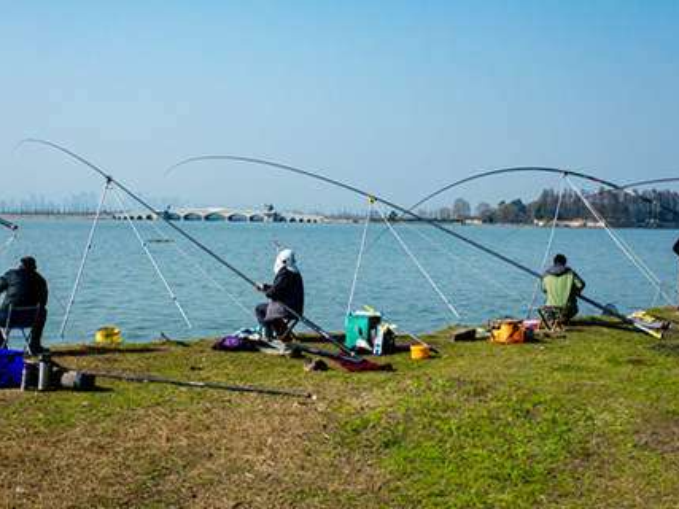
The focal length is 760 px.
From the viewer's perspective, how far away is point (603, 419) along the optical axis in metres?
7.04

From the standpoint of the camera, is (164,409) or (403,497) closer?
(403,497)

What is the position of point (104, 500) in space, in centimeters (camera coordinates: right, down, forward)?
(-162, 169, 522)

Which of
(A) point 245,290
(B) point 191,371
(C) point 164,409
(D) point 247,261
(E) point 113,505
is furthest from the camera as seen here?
(D) point 247,261

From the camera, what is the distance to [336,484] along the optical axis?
5.61 meters

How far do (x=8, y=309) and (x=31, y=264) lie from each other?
730 millimetres

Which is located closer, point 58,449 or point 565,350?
point 58,449

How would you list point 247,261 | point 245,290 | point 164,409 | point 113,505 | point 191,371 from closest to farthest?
point 113,505, point 164,409, point 191,371, point 245,290, point 247,261

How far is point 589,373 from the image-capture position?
363 inches

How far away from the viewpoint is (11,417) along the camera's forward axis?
702 cm

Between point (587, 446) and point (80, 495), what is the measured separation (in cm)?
403

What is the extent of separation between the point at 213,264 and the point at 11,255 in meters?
14.8

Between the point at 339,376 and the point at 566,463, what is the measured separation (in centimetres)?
356

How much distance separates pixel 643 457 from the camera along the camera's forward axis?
614 centimetres

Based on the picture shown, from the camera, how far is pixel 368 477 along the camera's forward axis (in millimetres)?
5742

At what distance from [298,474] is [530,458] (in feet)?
6.14

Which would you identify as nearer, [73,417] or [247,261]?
[73,417]

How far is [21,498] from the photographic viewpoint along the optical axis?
518 centimetres

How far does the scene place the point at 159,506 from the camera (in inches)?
202

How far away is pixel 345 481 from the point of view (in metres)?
5.67

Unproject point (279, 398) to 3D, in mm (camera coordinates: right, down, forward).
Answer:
(-628, 1491, 7906)

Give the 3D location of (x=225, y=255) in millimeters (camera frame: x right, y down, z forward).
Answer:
(-7641, 59, 50806)

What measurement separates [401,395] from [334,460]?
1.72 m
